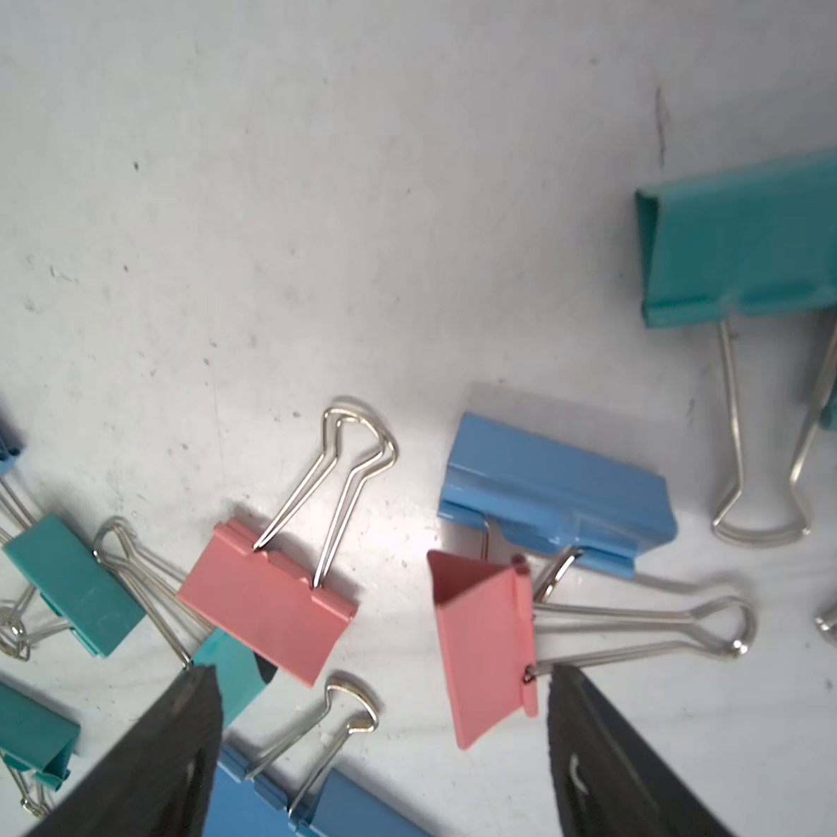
(1) If the blue clip seen at (562, 497) is going to bump into the teal clip seen at (13, 726) by moving sideways, it has to move which way in the picture, right or left?
Solution: left
(2) Suppose a depth-based mist overlay is applied to the picture. Which of the blue clip seen at (562, 497) or the teal clip seen at (13, 726) would be hidden more by the mist?
Solution: the teal clip
(3) Rotating the image by a full turn, which half holds the teal clip seen at (13, 726), right or left?
Solution: left
(4) Suppose the blue clip seen at (562, 497) and the teal clip seen at (13, 726) were shifted, keeping their distances from the camera, so it looked straight through both. Which would be in front, the blue clip seen at (562, 497) or the teal clip seen at (13, 726)?
Solution: the blue clip
(5) From the camera, which is not to the right of the other, the pink binder clip seen at (271, 602) or the blue clip seen at (562, 497)?
Solution: the pink binder clip
